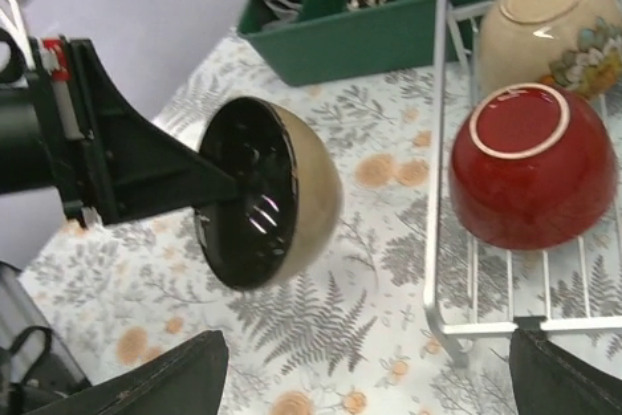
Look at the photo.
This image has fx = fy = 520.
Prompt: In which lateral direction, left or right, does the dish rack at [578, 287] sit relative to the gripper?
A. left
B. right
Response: B. right

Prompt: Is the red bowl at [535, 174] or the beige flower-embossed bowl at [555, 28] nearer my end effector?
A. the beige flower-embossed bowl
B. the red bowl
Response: B. the red bowl

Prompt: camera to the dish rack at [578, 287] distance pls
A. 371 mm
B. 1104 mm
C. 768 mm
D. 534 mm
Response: A. 371 mm

